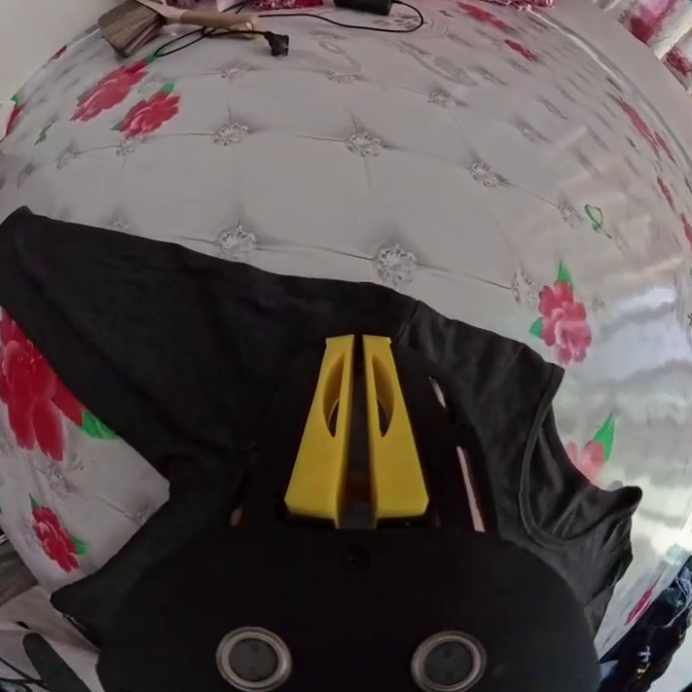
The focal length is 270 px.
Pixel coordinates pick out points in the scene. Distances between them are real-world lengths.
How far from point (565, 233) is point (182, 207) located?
0.40 m

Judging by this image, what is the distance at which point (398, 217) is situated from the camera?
0.699 feet

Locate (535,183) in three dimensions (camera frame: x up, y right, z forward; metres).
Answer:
(0.190, 0.223, 0.240)

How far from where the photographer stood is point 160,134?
0.644ft

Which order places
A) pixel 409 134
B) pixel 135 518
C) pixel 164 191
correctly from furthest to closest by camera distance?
pixel 409 134, pixel 164 191, pixel 135 518

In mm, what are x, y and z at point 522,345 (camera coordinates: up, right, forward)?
(1, 152, 207)

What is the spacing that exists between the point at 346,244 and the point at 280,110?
175mm

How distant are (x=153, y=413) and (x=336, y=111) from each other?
0.33 meters

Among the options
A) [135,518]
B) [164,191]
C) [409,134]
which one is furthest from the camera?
[409,134]

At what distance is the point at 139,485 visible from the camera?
0.17m

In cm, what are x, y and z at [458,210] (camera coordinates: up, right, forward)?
(12.4, 10.4, 22.1)

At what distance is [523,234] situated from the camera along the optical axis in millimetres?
229

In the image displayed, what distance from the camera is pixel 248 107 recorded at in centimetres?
21.0

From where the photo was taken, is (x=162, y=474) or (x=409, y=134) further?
(x=409, y=134)

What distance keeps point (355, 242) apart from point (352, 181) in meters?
0.06

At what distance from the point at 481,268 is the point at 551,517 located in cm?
25.5

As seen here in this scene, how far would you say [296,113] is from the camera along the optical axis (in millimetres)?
214

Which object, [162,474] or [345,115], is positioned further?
[345,115]

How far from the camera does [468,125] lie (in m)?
0.24

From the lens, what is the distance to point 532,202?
0.773 feet

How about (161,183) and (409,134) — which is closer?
(161,183)

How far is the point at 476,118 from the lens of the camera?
242 millimetres
